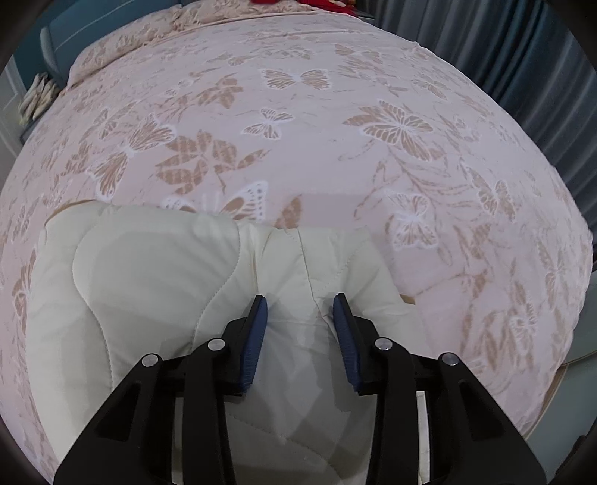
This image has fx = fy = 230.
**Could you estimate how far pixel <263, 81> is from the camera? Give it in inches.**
12.4 inches

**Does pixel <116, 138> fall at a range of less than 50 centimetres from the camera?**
yes

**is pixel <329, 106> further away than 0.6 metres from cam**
no

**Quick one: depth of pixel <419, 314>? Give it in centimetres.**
16.4 centimetres

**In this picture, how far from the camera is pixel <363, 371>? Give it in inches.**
2.7 inches

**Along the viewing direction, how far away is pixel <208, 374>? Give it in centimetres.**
6.1 centimetres

